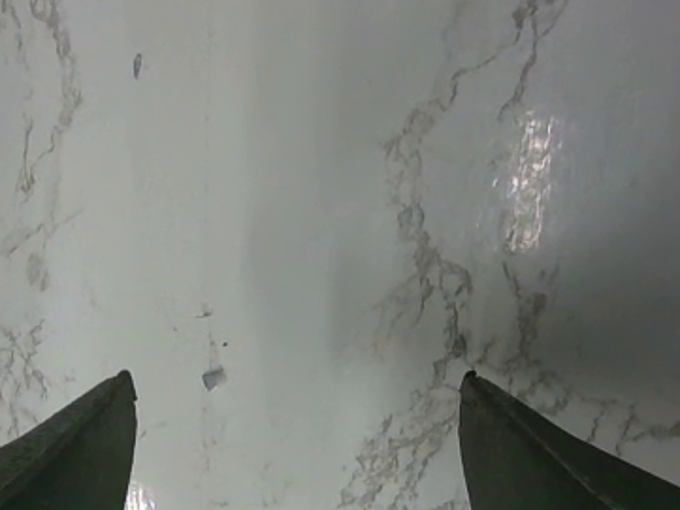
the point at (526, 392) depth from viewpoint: 15.3 cm.
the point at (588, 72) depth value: 13.8 cm.
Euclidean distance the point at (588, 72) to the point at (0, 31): 18.8 cm.
